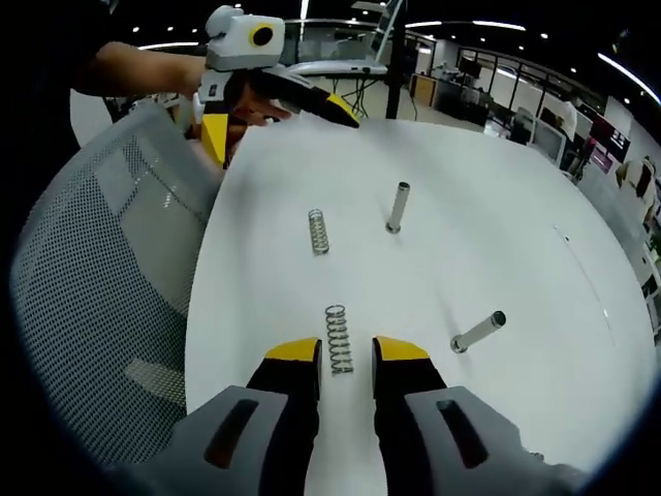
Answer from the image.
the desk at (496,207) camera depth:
11.2 inches
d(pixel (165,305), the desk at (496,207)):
18.0 inches
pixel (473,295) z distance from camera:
7.1 inches
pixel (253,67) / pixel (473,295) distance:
12.8 inches
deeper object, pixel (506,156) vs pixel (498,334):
Pixel (506,156)
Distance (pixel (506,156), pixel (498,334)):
23.5 inches
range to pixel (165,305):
6.2 inches
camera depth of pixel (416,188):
11.6 inches
